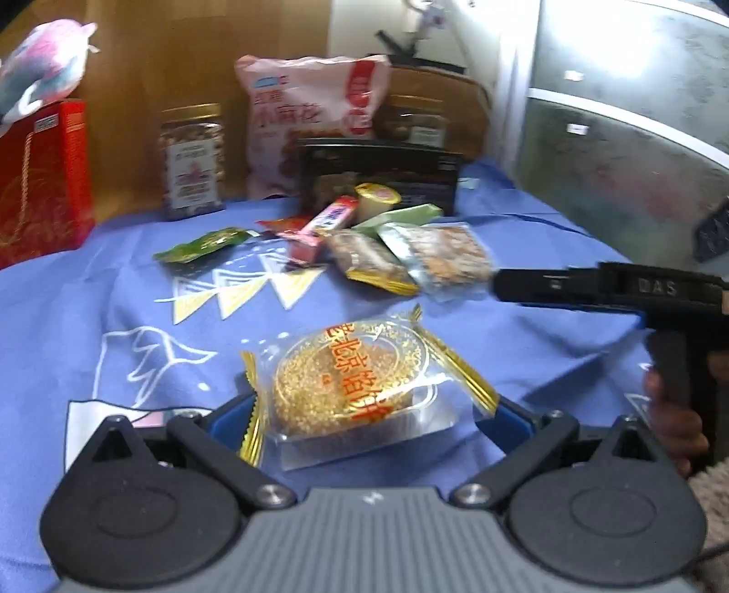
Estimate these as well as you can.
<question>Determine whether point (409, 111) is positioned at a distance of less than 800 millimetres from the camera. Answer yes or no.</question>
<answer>Yes.</answer>
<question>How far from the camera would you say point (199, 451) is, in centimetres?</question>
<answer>7.2 centimetres.</answer>
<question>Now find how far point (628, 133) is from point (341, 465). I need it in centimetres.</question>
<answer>68.0 centimetres.</answer>
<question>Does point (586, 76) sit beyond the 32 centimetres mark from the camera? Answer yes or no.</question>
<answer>Yes.</answer>
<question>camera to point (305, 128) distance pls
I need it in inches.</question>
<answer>17.1 inches.</answer>
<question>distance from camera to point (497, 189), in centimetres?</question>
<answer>57.9 centimetres.</answer>
